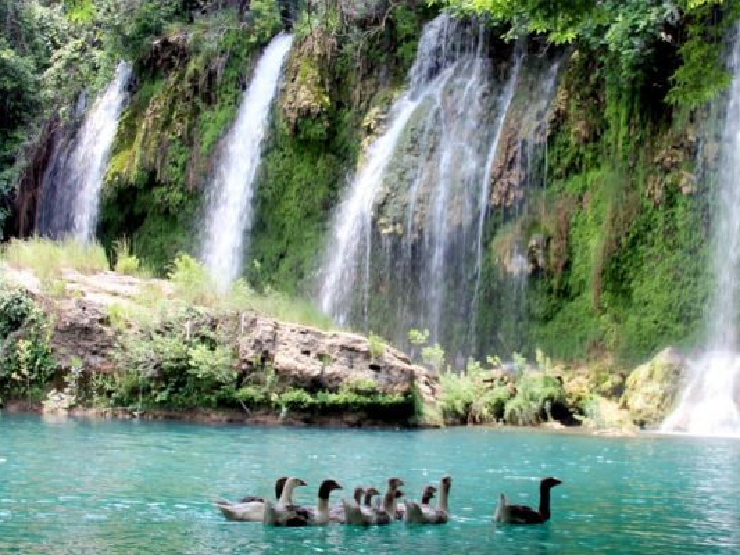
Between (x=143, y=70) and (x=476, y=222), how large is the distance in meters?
13.5

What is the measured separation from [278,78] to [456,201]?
294 inches

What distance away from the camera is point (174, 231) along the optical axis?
30.9m

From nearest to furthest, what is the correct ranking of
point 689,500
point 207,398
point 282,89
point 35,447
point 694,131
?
point 689,500 < point 35,447 < point 207,398 < point 694,131 < point 282,89

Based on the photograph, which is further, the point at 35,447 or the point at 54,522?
the point at 35,447

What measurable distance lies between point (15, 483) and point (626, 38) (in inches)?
611

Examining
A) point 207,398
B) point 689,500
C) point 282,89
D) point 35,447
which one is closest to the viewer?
point 689,500

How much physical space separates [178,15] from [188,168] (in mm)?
5814

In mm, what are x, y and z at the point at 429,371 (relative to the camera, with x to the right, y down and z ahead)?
(1106, 1736, 21306)

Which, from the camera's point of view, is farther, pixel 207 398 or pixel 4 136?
pixel 4 136

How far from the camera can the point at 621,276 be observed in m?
23.2

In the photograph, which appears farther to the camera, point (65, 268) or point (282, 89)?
point (282, 89)

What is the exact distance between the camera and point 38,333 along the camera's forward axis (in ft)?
65.5

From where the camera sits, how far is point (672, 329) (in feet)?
72.7

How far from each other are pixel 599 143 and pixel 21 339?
1215 centimetres

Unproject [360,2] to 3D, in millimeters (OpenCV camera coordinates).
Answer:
(-244, -6935, 28955)

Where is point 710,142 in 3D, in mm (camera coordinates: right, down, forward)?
(6611, -2631, 22316)

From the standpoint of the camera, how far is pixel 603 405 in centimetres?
2124

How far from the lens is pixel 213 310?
19409 millimetres

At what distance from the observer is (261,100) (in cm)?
3005

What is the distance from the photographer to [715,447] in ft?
51.8

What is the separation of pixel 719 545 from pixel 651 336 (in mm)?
14929

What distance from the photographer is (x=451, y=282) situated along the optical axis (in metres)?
24.3
